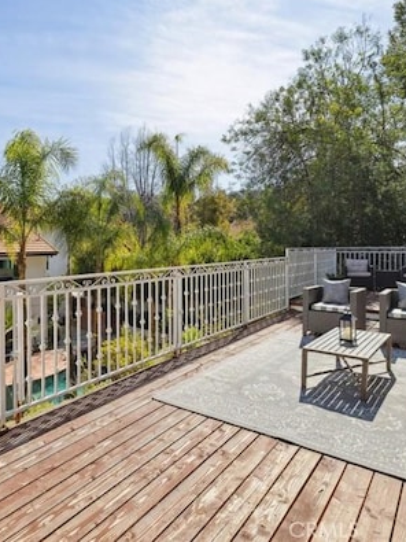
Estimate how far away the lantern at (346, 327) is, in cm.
396.5
